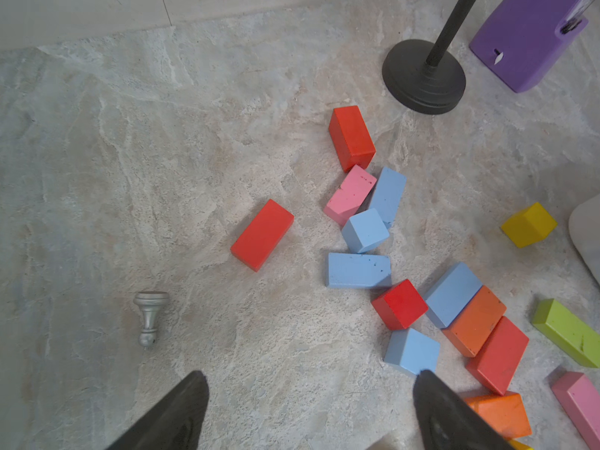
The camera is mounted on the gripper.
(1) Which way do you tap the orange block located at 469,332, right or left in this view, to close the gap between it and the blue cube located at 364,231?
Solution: left
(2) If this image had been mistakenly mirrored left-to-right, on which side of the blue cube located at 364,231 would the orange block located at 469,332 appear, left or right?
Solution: left
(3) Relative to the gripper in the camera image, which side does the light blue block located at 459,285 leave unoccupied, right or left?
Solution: left
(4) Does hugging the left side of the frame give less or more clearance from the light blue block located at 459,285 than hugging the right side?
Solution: more
